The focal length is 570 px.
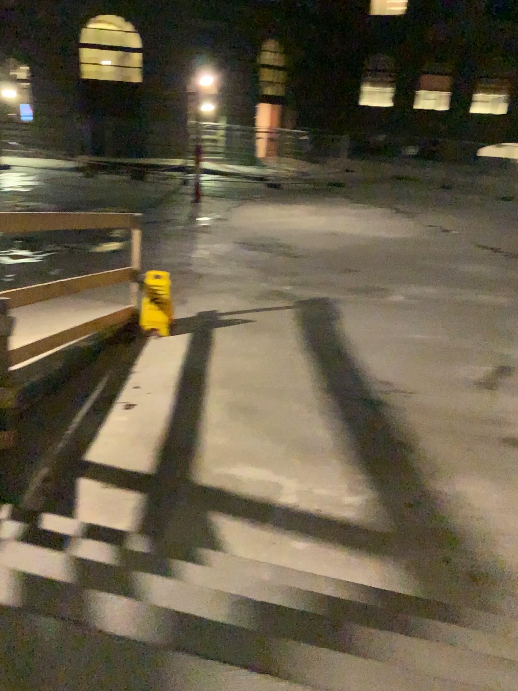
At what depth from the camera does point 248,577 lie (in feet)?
8.26

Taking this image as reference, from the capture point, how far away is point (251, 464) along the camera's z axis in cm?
388

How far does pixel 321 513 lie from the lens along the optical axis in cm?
344

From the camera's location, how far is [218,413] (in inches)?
176

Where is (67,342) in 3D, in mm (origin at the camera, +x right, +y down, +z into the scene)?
(-1586, 41, 4762)

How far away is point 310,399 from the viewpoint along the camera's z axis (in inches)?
187

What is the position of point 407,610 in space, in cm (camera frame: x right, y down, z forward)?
(64, 116, 243)

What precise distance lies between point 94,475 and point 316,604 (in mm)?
1860

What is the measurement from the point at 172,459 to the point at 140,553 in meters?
1.33

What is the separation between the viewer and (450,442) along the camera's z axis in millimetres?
4250

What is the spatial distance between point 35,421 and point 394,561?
263 cm

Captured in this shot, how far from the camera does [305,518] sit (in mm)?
3383

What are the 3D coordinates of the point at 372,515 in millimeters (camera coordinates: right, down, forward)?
(687, 1067, 3439)

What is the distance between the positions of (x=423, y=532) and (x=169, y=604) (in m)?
1.85

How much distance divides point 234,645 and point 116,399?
119 inches

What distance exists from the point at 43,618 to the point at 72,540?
0.91 m

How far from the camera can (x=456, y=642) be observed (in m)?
2.07

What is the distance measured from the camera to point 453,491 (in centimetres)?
371
